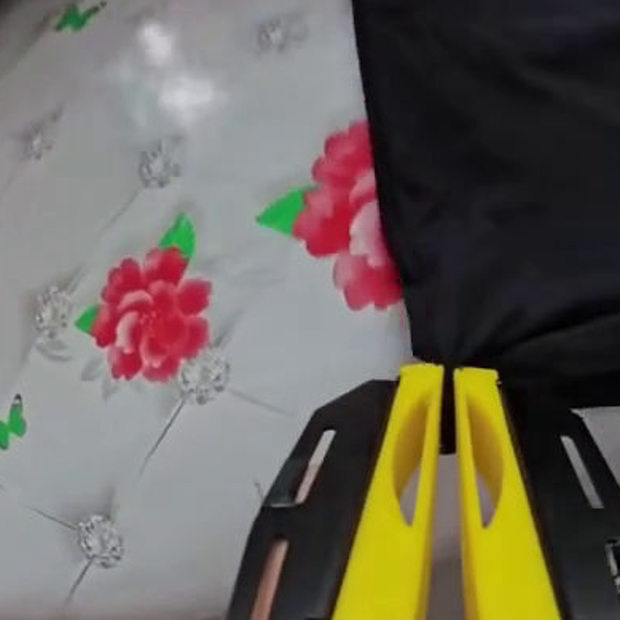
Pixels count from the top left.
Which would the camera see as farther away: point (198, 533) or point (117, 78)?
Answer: Point (117, 78).
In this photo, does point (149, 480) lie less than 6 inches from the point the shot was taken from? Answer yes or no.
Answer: No.
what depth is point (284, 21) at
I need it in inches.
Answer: About 14.3 inches.
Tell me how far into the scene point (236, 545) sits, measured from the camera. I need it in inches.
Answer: About 11.3 inches.
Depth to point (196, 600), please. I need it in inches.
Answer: About 11.5 inches.
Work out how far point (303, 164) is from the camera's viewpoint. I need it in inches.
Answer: About 13.1 inches.
